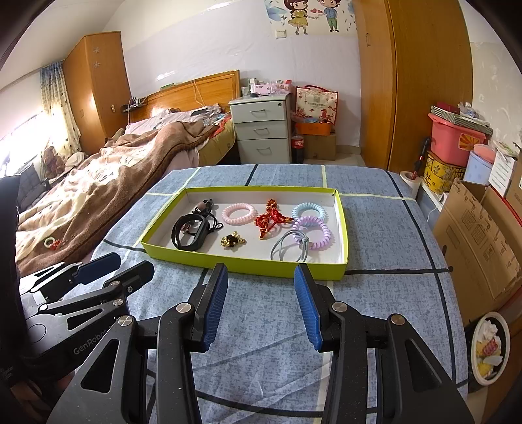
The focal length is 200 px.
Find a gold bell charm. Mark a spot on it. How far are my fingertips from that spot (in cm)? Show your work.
Where the fingertips would meet: pixel (261, 274), depth ≈ 12.9 cm
Gold bell charm: pixel (232, 239), depth ≈ 27.0 cm
Forward = object depth − fingertip depth = 27.0 − 12.9 = 14.1 cm
Right of the fingertips ≈ -3.8 cm
Down from the fingertips ≈ -0.9 cm
Total distance = √(forward² + right² + down²) = √(14.1² + (-3.8)² + (-0.9)²) = 14.6 cm
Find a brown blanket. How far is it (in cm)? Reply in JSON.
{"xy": [97, 190], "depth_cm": 62.6}
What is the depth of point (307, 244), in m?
0.23
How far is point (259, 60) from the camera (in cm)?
135.0
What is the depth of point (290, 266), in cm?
21.0
